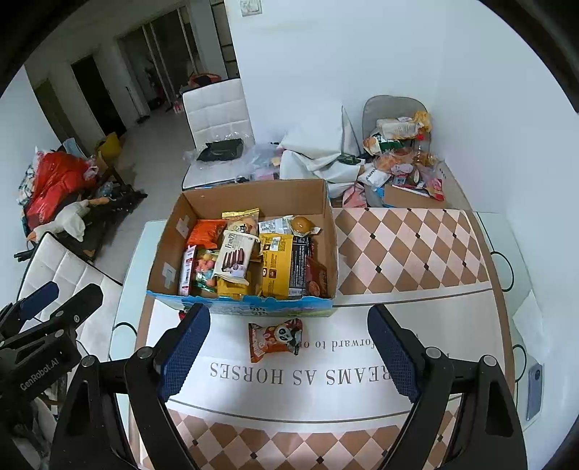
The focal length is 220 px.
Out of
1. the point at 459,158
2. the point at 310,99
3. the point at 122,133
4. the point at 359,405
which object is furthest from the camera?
the point at 122,133

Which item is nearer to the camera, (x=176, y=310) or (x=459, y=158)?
(x=176, y=310)

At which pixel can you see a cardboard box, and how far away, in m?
[253, 191], 0.459 m

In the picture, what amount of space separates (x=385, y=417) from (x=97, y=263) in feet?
7.068

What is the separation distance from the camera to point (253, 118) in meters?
1.018

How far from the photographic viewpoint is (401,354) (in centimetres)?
7.2

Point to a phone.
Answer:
(533, 391)

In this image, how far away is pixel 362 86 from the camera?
81.2 centimetres

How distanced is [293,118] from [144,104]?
4122mm

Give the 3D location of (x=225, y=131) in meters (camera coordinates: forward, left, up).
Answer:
(1.202, 0.376, 0.703)

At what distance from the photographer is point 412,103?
80.3cm

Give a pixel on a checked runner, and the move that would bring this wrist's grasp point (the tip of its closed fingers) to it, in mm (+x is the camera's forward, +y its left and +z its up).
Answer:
(408, 250), offset (316, -270, 27)

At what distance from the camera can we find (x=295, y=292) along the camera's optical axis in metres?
0.383

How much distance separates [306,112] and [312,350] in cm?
104.8

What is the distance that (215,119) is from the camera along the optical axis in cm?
114.0

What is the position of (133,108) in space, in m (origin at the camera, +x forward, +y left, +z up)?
(2.923, 2.961, 2.659)

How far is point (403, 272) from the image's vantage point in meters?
0.420

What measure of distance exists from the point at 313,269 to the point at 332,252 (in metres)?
0.045

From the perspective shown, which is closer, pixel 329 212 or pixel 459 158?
pixel 329 212

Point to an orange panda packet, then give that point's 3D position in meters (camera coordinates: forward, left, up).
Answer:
(275, 337), at (0.338, 0.019, -0.147)

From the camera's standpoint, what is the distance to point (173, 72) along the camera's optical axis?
8.877 feet
